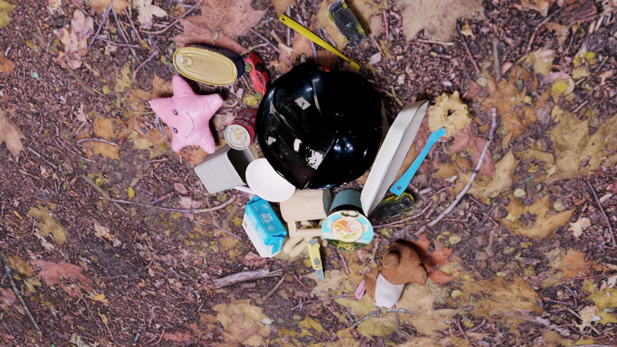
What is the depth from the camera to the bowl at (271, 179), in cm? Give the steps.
Edges: (249, 163), (287, 199)
Actual size across the view ≈ 12.0 cm
Size in pixels = √((287 - 249)² + (199 - 163)²) = 52 px
Focal length ≈ 440 px
Depth = focal length × actual size / size in pixels = 440 × 12.0 / 52 = 101.5 cm
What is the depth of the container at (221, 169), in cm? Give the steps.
Edges: (202, 183), (253, 155)
Actual size across the view ≈ 13.9 cm
Size in pixels = √((253 - 202)² + (183 - 155)²) = 58 px
Depth = focal length × actual size / size in pixels = 440 × 13.9 / 58 = 105.4 cm
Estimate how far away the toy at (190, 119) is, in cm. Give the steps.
Edges: (177, 75), (177, 152)
Actual size across the view ≈ 17.9 cm
Size in pixels = 152 - 75 = 77 px
Depth = focal length × actual size / size in pixels = 440 × 17.9 / 77 = 102.3 cm
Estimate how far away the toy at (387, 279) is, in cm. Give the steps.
Edges: (407, 244), (358, 299)
Actual size across the view ≈ 17.8 cm
Size in pixels = √((407 - 358)² + (299 - 244)²) = 74 px
Depth = focal length × actual size / size in pixels = 440 × 17.8 / 74 = 105.8 cm
